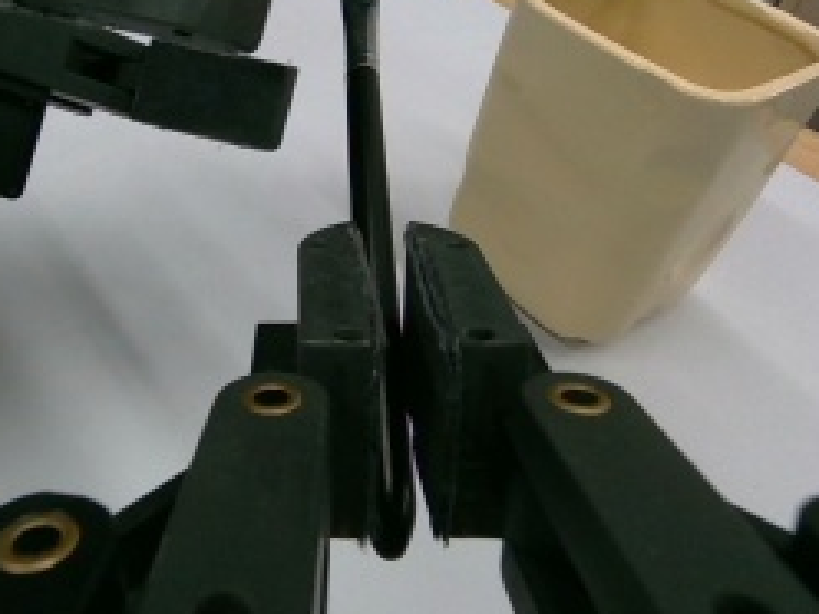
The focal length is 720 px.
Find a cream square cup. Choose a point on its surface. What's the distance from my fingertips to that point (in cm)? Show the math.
Where the fingertips would meet: pixel (375, 283), depth ≈ 11.2 cm
Cream square cup: pixel (645, 143), depth ≈ 20.1 cm
Ahead = object depth - fingertip depth = 20.1 - 11.2 = 8.9 cm
Right of the fingertips ≈ 8.3 cm
Down from the fingertips ≈ -3.4 cm
Distance = √(ahead² + right² + down²) = √(8.9² + 8.3² + (-3.4)²) = 12.6 cm
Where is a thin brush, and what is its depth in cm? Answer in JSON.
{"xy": [364, 94], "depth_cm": 14.2}
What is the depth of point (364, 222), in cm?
10.5
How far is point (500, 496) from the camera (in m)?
0.079
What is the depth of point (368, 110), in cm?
13.7
